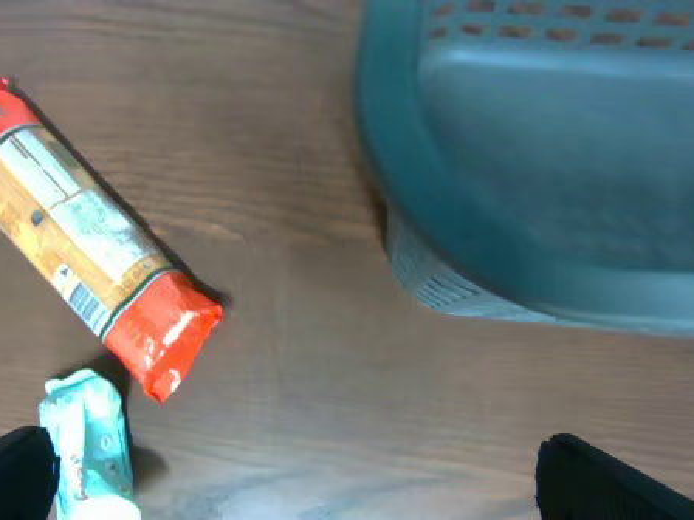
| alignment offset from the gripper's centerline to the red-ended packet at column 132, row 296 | Left by 5 inches, down by 4 inches. |
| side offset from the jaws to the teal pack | Left by 6 inches. |
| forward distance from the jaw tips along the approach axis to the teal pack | 8 inches. |
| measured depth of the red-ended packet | 15 inches. |
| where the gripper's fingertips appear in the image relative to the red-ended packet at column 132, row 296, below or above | Below. |
